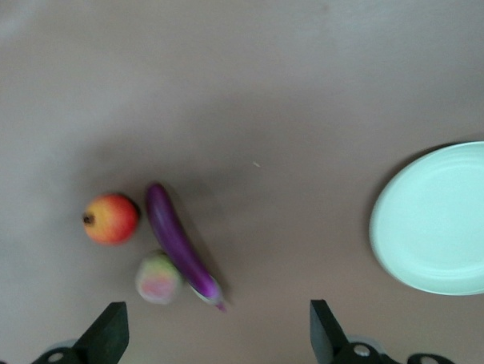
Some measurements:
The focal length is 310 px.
To centre the purple eggplant by extending the frame, which side should I extend, left or right?
left
Would the centre of the photo get closer to the purple eggplant if the purple eggplant were nudged slightly rightward?
yes
